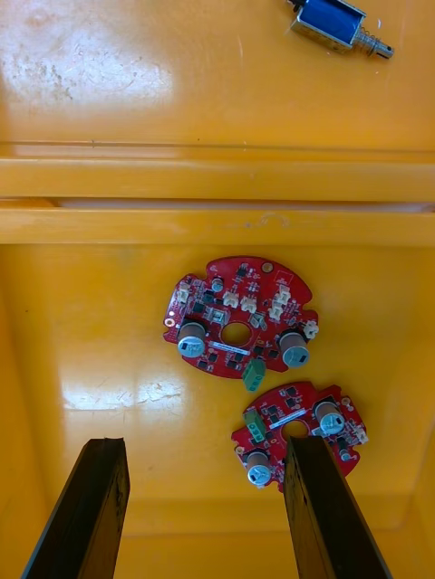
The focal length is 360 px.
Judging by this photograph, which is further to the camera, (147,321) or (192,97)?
(147,321)

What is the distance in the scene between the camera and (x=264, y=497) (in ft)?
0.943

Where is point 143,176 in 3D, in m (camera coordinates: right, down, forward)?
(-0.025, -0.040, 0.137)

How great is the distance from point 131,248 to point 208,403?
0.402 feet

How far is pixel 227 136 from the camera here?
19.2 cm

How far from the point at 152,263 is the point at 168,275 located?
0.038 ft

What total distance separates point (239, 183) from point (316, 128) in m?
0.084

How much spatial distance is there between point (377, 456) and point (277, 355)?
0.133m

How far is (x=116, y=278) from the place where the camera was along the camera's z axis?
0.710 ft

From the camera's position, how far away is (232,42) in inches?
6.96

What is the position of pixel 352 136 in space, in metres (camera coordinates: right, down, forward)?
(0.078, -0.079, 0.194)

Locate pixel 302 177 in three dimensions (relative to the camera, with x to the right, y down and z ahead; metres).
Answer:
(0.036, -0.040, 0.138)

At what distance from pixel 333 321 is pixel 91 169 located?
0.566 feet

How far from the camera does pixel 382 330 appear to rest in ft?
0.773

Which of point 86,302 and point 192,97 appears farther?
point 86,302

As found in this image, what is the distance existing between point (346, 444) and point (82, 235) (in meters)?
0.231

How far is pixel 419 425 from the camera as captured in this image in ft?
0.875

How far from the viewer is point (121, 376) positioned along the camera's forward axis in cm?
24.2

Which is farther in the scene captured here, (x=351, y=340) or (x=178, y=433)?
(x=178, y=433)

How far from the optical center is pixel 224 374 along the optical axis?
0.791ft

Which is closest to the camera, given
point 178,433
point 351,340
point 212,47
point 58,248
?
point 212,47

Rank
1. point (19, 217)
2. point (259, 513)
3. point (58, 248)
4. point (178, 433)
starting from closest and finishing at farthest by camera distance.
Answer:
1. point (19, 217)
2. point (58, 248)
3. point (178, 433)
4. point (259, 513)

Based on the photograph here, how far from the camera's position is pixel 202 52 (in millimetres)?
178
